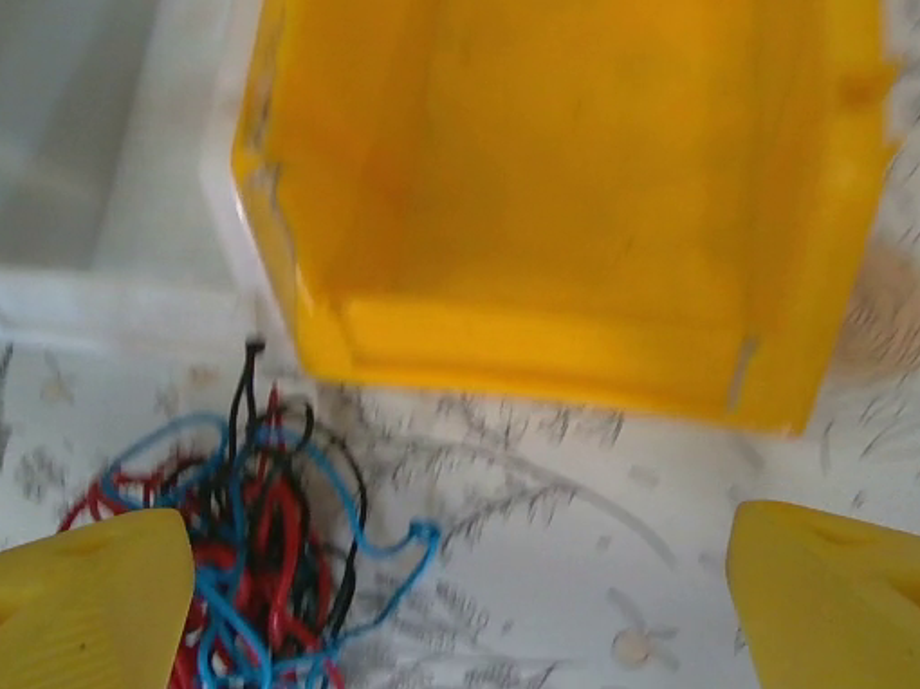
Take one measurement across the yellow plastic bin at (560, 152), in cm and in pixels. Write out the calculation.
Physical span: about 12.2 cm
Edges: (239, 134), (883, 134)
Span in pixels = 883 - 239 = 644 px
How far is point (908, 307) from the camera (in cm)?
17.5
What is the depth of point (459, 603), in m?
0.190
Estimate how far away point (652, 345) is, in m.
0.151
